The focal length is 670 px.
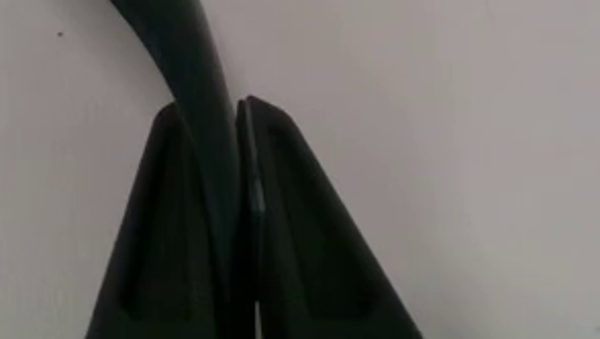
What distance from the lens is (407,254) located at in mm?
135

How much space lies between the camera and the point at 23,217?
0.381 ft

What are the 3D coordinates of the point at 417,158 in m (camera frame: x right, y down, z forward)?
(0.023, -0.002, 0.141)

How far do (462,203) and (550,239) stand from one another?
19 mm

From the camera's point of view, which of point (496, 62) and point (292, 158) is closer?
point (292, 158)

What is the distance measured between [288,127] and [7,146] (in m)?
0.054

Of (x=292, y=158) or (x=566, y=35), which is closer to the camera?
(x=292, y=158)

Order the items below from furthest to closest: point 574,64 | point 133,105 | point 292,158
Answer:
point 574,64
point 133,105
point 292,158

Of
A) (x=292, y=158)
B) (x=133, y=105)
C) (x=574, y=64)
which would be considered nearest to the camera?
(x=292, y=158)

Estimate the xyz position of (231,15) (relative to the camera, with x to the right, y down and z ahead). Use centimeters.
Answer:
(-1.5, -3.2, 13.8)

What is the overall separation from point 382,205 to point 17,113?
0.074 metres

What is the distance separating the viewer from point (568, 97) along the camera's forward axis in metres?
0.155

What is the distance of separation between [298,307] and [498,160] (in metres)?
0.076

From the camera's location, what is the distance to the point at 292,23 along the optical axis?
142 mm

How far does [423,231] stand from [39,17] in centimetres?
8.8

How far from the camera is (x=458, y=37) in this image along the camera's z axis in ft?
0.498

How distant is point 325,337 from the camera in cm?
8.2

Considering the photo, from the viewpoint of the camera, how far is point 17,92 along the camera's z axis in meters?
0.122

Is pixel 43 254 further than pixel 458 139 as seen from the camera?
No

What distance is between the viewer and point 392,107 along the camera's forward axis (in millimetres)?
143

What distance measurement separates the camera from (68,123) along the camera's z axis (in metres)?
0.123

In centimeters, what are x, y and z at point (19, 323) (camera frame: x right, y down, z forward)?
(-4.9, 2.7, 11.2)
